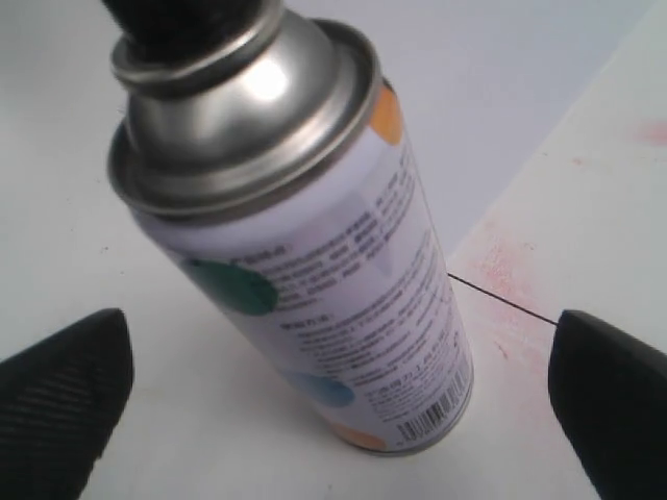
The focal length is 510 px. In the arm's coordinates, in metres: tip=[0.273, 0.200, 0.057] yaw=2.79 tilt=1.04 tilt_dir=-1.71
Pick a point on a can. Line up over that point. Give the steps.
Can: at (314, 251)
Going straight down, the gripper lands at: (349, 387)
Gap right in the picture ≈ 0.007 m, after correcting for the viewing angle (in raw pixels, the point is left of the landing spot)
Gap up in the picture ≈ 0.008 m
Picture right, in the arm's axes = (cos(yaw), sin(yaw)) = (cos(2.79), sin(2.79)) = (-0.939, 0.344)
Picture up, in the arm's axes = (-sin(yaw), cos(yaw)) = (-0.344, -0.939)
Move = gap right * picture right + gap up * picture up = 0.007 * (-0.939, 0.344) + 0.008 * (-0.344, -0.939) = (-0.009, -0.005) m
Target = tip + move = (0.273, 0.200) + (-0.009, -0.005) = (0.264, 0.195) m
Distance to move = sqrt((-0.009)^2 + (-0.005)^2) = 0.010 m
Lined up already (within 0.02 m)? 0.010 < 0.02, so yes
